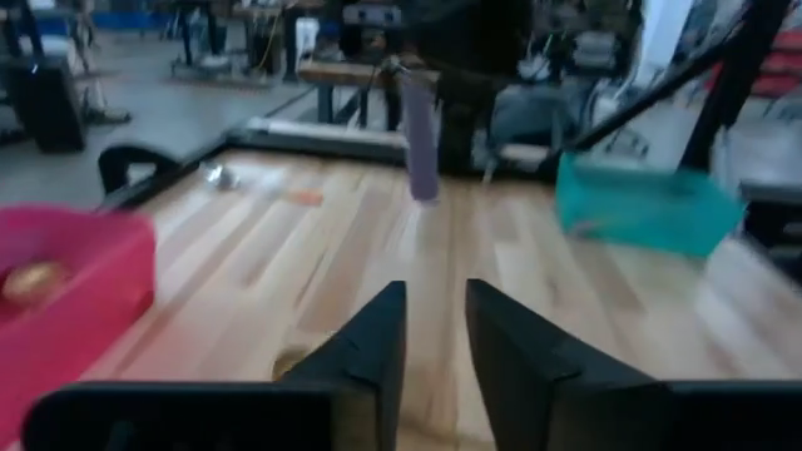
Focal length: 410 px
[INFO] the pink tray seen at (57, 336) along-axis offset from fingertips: 4.0 inches
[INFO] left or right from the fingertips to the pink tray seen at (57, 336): Left
